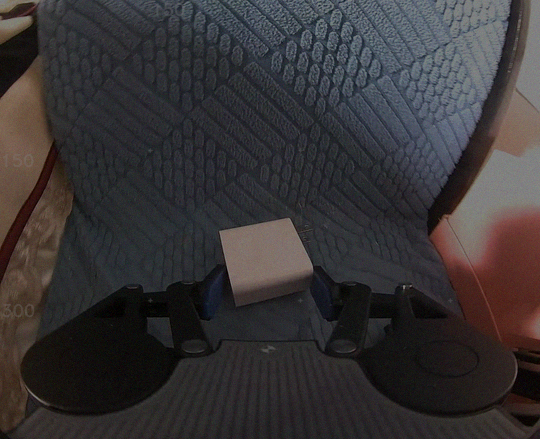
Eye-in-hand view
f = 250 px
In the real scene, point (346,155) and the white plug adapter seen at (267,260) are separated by 10.1 cm, point to point.
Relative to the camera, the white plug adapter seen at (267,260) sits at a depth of 14.7 cm.
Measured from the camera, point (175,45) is 12.2 cm away.
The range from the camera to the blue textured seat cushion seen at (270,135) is 17.0 cm.
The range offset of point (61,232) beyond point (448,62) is 3.4 cm.
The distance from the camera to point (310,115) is 16.4 cm.
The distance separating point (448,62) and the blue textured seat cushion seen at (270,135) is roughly 15.0 cm.
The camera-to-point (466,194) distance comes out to 18.2 cm.
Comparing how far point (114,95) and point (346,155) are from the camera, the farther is point (346,155).
